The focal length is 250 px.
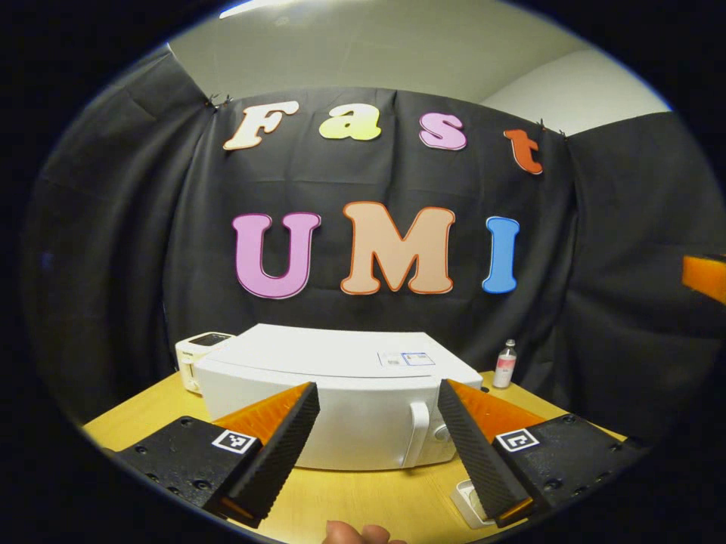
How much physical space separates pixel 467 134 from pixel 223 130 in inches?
39.07

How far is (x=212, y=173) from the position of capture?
2.280 ft

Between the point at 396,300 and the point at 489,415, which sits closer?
the point at 489,415

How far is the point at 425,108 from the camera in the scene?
2.469ft

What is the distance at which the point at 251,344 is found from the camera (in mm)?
356

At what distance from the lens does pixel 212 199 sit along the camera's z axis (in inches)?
27.14

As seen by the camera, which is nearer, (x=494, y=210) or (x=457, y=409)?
(x=457, y=409)

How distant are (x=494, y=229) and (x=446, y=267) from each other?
0.229 metres

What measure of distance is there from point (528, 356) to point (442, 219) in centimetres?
67.6

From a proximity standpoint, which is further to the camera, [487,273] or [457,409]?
[487,273]

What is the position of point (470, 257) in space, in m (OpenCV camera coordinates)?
(0.335, -0.054, 0.701)

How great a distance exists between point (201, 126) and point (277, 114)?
1.251 feet

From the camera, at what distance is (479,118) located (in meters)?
0.746

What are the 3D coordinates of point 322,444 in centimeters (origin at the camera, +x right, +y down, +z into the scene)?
(-5.8, 25.8, 23.9)

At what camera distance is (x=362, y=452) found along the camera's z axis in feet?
0.793

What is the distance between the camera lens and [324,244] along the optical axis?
69.2 centimetres

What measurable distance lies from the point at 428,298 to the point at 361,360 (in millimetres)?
411

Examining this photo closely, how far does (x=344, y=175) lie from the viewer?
0.711 metres

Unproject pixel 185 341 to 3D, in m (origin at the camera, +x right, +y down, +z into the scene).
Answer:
(-0.473, 0.203, 0.489)

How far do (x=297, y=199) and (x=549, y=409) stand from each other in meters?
1.014

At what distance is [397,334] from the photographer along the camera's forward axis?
1.600 ft
